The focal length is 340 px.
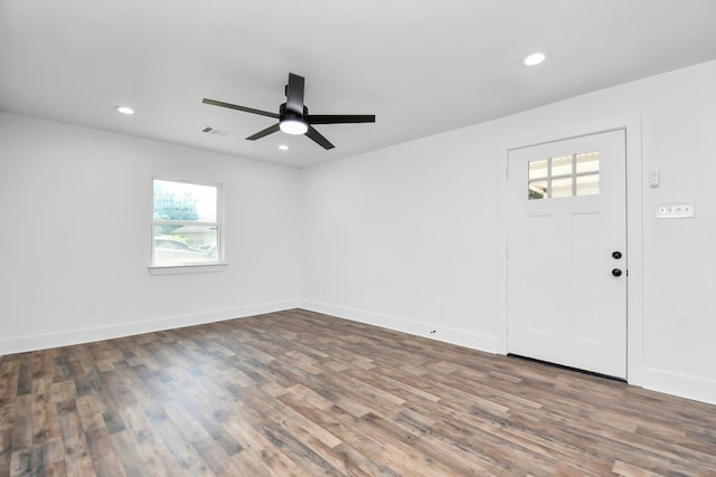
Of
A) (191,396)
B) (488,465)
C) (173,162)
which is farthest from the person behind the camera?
(173,162)

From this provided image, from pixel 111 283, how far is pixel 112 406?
7.52ft

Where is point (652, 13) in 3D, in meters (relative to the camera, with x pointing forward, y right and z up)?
(2.01, 1.75, 1.33)

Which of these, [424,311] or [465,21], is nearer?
[465,21]

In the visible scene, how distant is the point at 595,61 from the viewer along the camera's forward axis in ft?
8.38

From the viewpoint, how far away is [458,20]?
209cm

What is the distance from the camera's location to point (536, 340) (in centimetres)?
343

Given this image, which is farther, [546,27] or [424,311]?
[424,311]

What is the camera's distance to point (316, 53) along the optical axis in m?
2.44

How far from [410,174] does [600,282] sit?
2464 millimetres

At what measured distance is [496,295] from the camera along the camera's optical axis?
146 inches

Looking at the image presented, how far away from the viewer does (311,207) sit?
607 centimetres

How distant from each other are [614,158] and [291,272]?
4.89 m

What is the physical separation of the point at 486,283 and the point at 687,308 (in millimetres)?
1617

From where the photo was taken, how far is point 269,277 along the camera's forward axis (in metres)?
5.86

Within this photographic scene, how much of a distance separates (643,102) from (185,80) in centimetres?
387

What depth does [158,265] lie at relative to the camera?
15.3 feet

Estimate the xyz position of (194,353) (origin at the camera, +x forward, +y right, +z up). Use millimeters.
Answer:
(3674, -1775, -1248)

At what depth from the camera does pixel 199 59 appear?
2539mm

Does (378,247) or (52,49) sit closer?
(52,49)

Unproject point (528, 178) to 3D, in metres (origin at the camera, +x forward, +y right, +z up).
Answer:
(3.53, 1.77, 0.63)

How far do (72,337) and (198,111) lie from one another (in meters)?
3.04

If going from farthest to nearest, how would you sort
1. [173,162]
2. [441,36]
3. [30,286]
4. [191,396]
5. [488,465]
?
[173,162], [30,286], [191,396], [441,36], [488,465]
